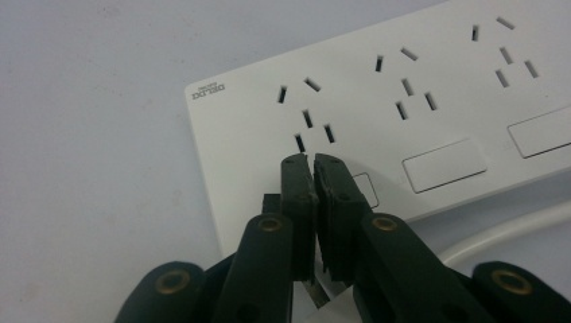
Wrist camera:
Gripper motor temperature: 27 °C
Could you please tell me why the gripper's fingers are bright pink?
The gripper's fingers are actually dark, close to black, rather than bright pink.

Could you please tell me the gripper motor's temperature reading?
The gripper motor temperature reads 27 °C.

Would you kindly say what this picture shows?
The picture shows a dark robotic gripper positioned over a white power strip on a pale surface.

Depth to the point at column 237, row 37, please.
16.5 cm

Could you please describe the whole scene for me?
A white power strip with several sockets and rectangular switches lies at an angle on a plain, pale surface. A dark gripper reaches in from the bottom of the picture with its two fingers close together over the strip. A pale cable runs along the right side below the strip.

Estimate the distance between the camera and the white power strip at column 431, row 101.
12.2 cm

